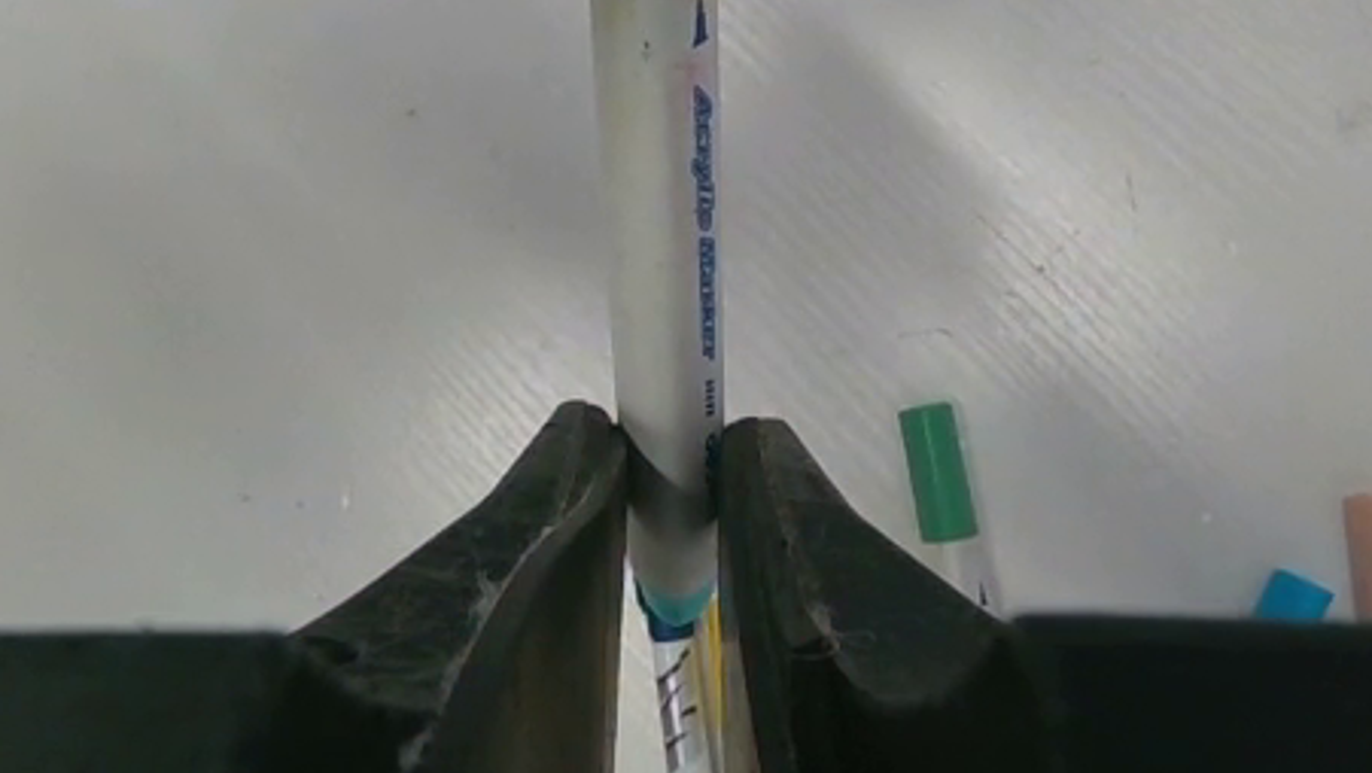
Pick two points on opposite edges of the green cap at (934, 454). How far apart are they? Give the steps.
True size ≈ 3.0 cm
Endpoints: (925, 405), (950, 539)
Apparent size = sqrt((950 - 925)^2 + (539 - 405)^2) = 136 px
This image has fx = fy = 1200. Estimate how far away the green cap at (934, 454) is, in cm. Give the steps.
Depth = focal length * true size / apparent size = 1200 * 3.0 / 136 = 26.5 cm
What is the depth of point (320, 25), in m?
0.327
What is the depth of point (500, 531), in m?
0.099
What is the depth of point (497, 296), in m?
0.305
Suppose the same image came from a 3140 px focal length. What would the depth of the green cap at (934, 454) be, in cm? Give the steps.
Depth = focal length * true size / apparent size = 3140 * 3.0 / 136 = 69.3 cm
